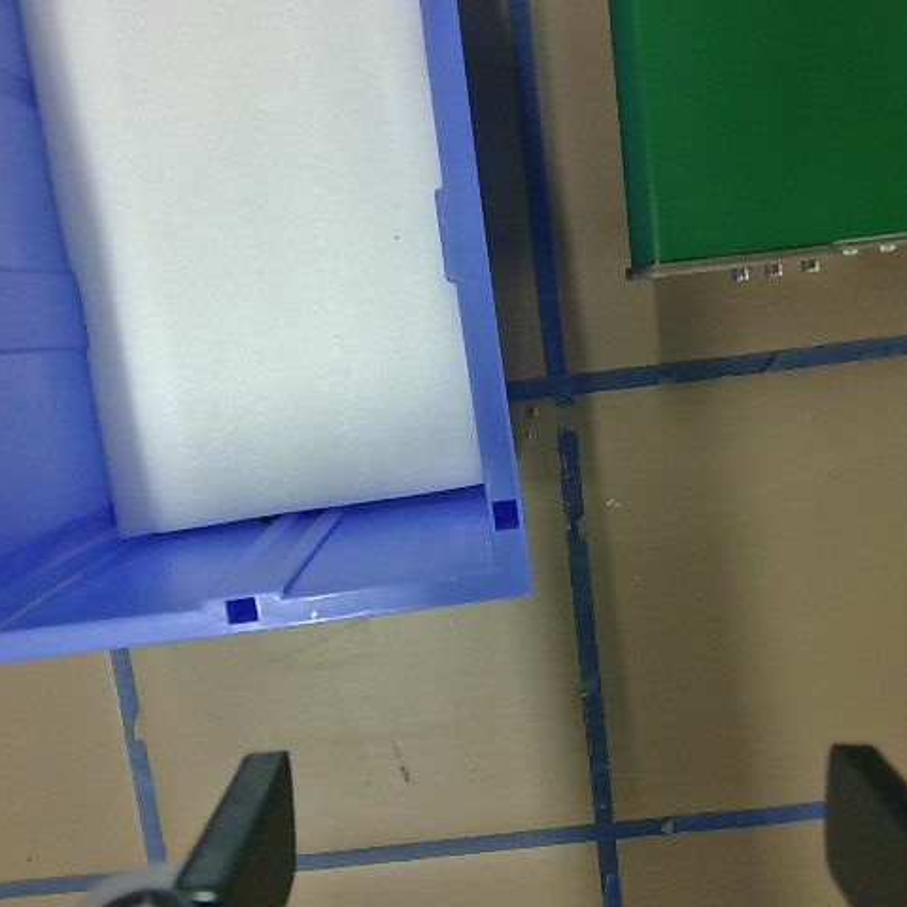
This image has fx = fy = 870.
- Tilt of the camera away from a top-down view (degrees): 10
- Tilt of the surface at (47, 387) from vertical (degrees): 4
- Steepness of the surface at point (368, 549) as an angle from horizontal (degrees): 86
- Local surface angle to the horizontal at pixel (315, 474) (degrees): 1
